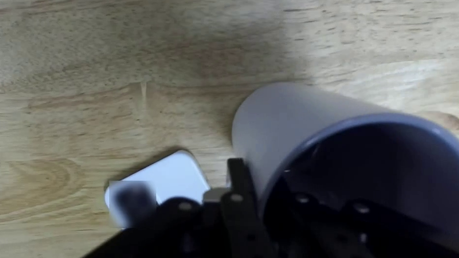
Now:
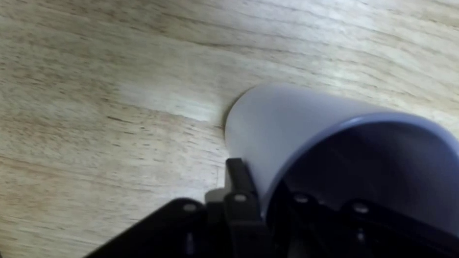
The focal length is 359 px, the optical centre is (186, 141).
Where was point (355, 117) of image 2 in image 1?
moved
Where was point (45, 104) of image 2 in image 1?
[217, 17]
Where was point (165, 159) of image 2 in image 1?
[354, 39]
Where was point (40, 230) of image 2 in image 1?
hidden
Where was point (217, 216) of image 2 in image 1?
on the gripper
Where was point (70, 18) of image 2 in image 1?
out of view
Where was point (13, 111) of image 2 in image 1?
[188, 35]
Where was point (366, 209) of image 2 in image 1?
on the gripper
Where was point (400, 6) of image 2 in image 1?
out of view
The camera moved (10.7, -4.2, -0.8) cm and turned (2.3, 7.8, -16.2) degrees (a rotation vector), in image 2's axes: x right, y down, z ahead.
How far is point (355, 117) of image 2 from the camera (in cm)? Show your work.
Match in image 1: it moved, so can't triangulate
Depth ≈ 11.9 cm
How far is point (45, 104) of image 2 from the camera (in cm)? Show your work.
Match in image 1: (217, 17)
Lens distortion: small
Corrected for the turn = (217, 17) rotated by (-2.3, -7.8, 16.2) degrees = (199, 40)
Shift in x = 199 - 45 = 154 px
Pixels from centre = 199 - 186 = 13 px
Depth = (focal length · move right - pixels from centre · move ahead) / shift = (359 · 10.7 - 13 · (-0.8)) / 154 = (3841.3 - (-10.4)) / 154 = 3851.7 / 154 = 25.0 cm
